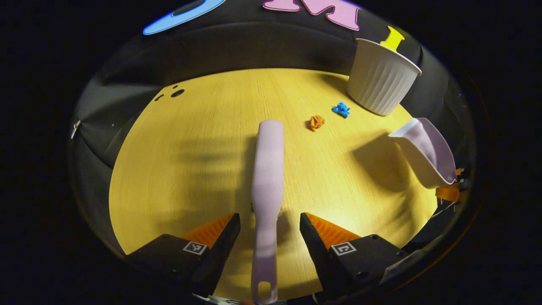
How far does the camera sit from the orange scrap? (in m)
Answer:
0.242 m
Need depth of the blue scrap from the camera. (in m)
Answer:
0.274 m
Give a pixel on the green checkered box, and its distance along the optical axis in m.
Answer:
I'd need a view that shows the green checkered box, and this one doesn't.
